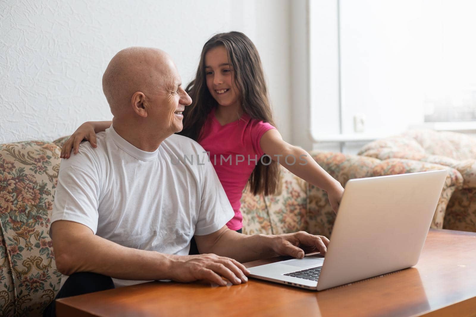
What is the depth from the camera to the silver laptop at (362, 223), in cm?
92.3
